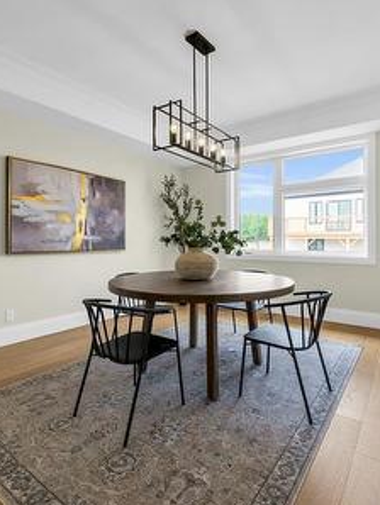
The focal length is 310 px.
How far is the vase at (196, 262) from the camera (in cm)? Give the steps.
Opposite edges: (174, 264), (218, 264)
Physical size ≈ 32.4 cm
Size in the image = 218 − 174 = 44 px
Depth = focal length × physical size / size in the image = 310 × 32.4 / 44 = 228.3 cm
